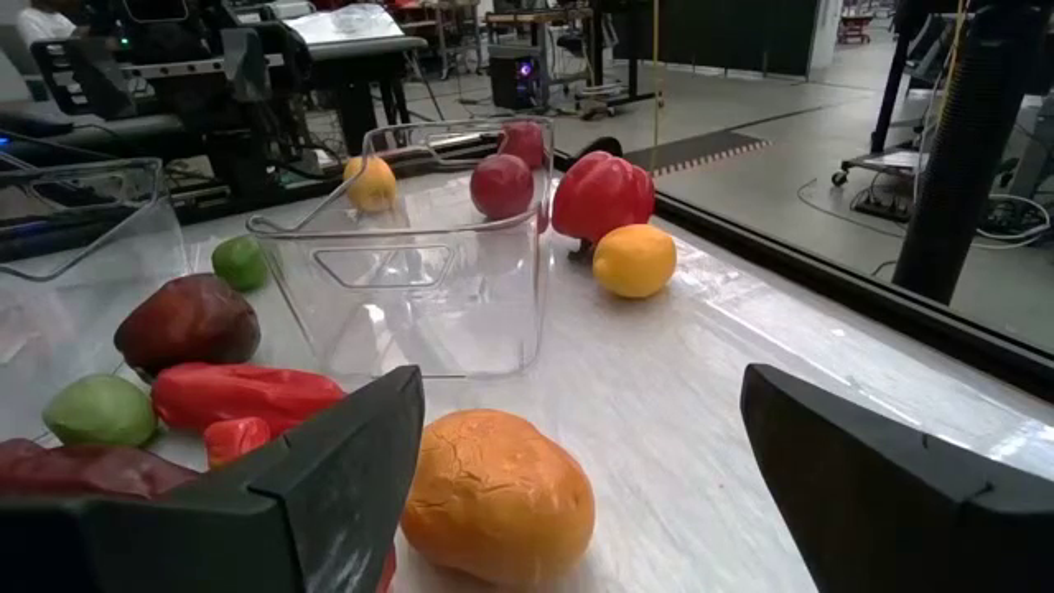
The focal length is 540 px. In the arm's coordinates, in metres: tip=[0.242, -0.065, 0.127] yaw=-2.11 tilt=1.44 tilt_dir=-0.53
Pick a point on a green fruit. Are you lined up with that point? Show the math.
Green fruit: at (101, 412)
Going straight down, the gripper lands: below the picture
Offset right in the picture ≈ -0.244 m
Offset up in the picture ≈ 0.128 m
Picture right, in the arm's axes = (cos(yaw), sin(yaw)) = (cos(-2.11), sin(-2.11)) = (-0.513, -0.858)
Picture up, in the arm's axes = (-sin(yaw), cos(yaw)) = (0.858, -0.513)
Move = offset right × picture right + offset up × picture up = -0.244 × (-0.513, -0.858) + 0.128 × (0.858, -0.513) = (0.235, 0.144) m
New position = tip + move = (0.242, -0.065) + (0.235, 0.144) = (0.477, 0.079) m
Distance to move = √(0.235² + 0.144²) = 0.276 m
Lined up (within 0.02 m)? 0.276 ≥ 0.02, so no
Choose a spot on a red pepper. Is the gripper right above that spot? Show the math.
Red pepper: at (239, 435)
Going straight down, the gripper lands: below the picture
Offset right in the picture ≈ -0.168 m
Offset up in the picture ≈ 0.116 m
Picture right, in the arm's axes = (cos(yaw), sin(yaw)) = (cos(-2.11), sin(-2.11)) = (-0.513, -0.858)
Picture up, in the arm's axes = (-sin(yaw), cos(yaw)) = (0.858, -0.513)
Move = offset right × picture right + offset up × picture up = -0.168 × (-0.513, -0.858) + 0.116 × (0.858, -0.513) = (0.186, 0.085) m
New position = tip + move = (0.242, -0.065) + (0.186, 0.085) = (0.428, 0.020) m
Distance to move = √(0.186² + 0.085²) = 0.205 m
Lined up (within 0.02 m)? 0.205 ≥ 0.02, so no
